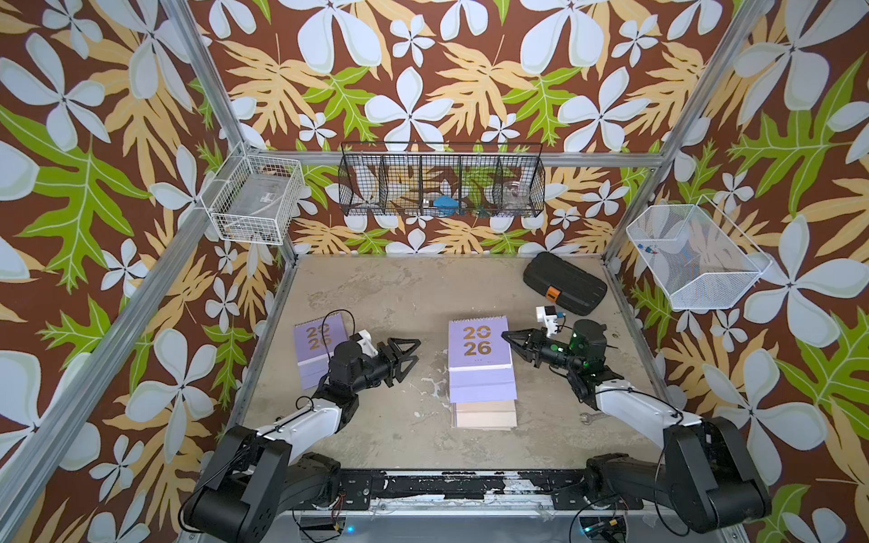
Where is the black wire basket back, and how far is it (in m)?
(384, 179), 0.988 m
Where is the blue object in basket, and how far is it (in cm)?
(447, 206), 95.6 cm
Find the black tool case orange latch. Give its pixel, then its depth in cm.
(576, 290), 106.1 cm
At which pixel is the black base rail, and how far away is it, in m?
(567, 489), 0.756 m
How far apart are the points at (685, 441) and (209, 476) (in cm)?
62.5
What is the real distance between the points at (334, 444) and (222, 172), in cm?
75.0
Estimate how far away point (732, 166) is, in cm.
74.5
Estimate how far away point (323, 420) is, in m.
0.583
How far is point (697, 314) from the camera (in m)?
0.846
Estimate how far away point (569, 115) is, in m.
0.868
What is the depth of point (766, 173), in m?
0.665
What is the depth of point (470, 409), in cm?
84.4
